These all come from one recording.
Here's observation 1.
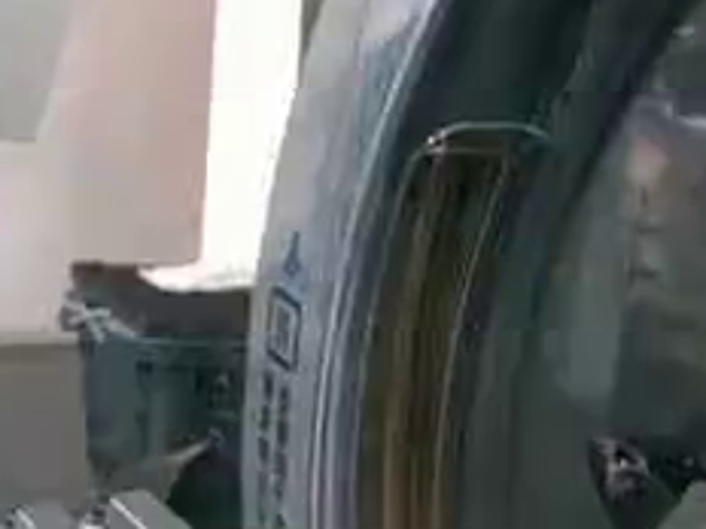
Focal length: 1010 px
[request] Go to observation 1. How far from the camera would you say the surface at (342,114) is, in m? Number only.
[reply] 0.27
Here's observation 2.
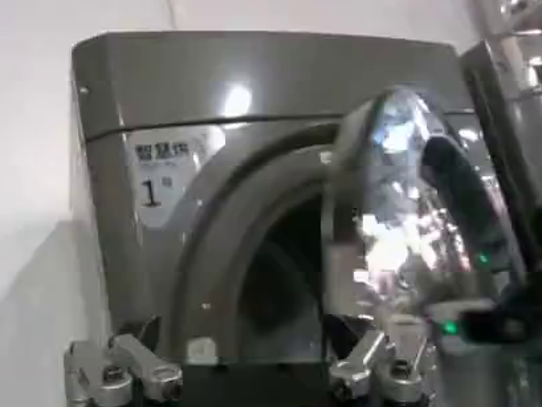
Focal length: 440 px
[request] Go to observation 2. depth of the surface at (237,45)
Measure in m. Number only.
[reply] 0.60
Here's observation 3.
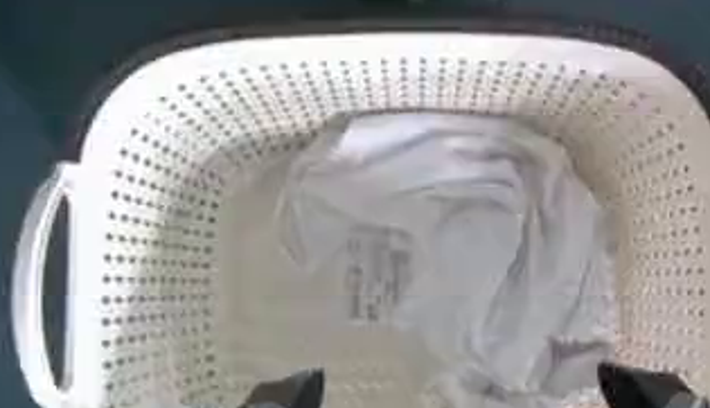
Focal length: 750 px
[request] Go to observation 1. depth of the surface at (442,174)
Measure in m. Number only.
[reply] 0.26
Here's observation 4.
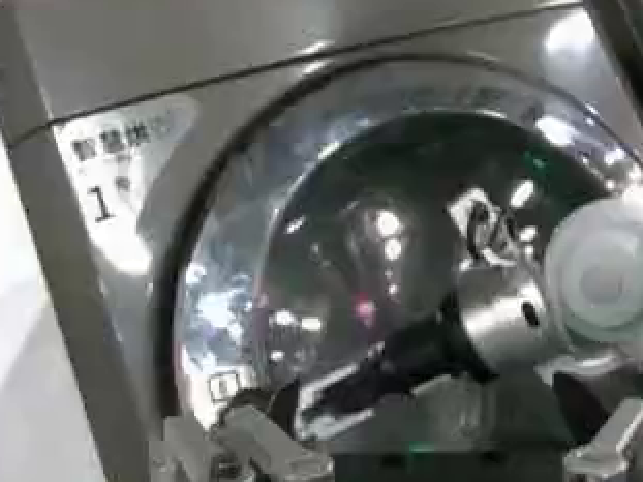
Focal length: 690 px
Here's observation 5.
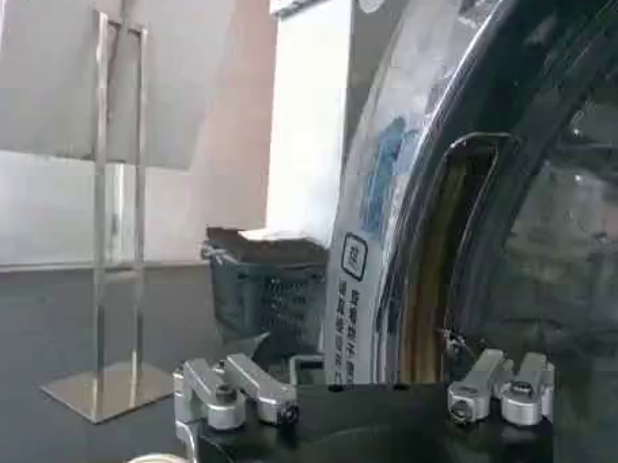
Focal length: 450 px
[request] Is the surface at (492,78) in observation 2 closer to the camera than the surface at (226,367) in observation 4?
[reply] no
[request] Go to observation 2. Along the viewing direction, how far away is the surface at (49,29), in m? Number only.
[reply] 1.34
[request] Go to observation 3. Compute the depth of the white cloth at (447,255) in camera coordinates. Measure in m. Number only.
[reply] 0.53
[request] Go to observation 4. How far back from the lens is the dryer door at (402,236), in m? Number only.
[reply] 0.68
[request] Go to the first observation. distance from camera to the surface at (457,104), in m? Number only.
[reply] 0.25
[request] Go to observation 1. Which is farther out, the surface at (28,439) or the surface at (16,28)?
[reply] surface at (28,439)
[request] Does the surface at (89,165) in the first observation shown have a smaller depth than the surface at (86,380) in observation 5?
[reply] no
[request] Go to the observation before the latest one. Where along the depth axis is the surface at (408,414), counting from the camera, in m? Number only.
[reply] 0.62
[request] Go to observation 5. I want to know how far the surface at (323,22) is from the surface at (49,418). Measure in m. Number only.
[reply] 1.53
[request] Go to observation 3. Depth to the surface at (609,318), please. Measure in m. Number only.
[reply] 0.50
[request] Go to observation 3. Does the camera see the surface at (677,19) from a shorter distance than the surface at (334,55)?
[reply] no
